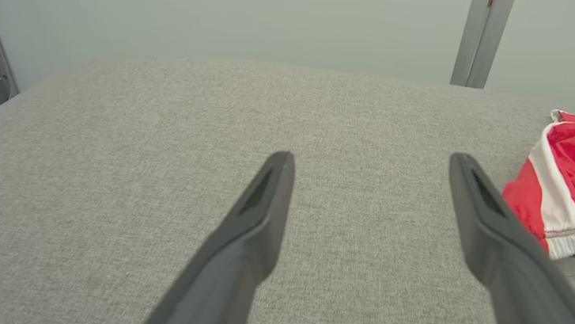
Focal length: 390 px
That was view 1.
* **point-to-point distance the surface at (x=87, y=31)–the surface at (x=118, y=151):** 64.6 cm.
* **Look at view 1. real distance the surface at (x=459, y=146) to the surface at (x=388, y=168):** 7.9 cm.
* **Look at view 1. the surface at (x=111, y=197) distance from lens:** 28.3 cm.
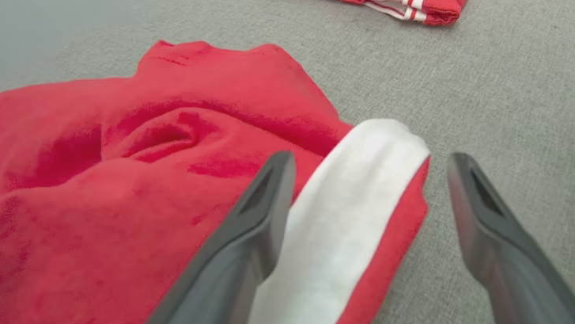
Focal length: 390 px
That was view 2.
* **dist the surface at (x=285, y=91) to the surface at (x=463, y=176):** 8.9 cm.
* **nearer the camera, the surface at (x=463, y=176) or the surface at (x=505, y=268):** The surface at (x=505, y=268).
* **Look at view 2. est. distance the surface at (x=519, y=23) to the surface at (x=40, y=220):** 32.5 cm.
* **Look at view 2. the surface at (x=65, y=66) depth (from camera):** 31.5 cm.
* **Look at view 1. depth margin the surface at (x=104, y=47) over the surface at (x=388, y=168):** 55.6 cm.
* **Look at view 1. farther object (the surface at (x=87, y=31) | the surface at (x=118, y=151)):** The surface at (x=87, y=31).
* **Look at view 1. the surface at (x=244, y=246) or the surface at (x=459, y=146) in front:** The surface at (x=244, y=246).
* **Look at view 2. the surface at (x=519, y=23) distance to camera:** 27.8 cm.
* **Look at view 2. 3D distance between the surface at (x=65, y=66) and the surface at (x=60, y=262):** 24.7 cm.
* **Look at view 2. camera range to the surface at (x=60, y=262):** 11.4 cm.
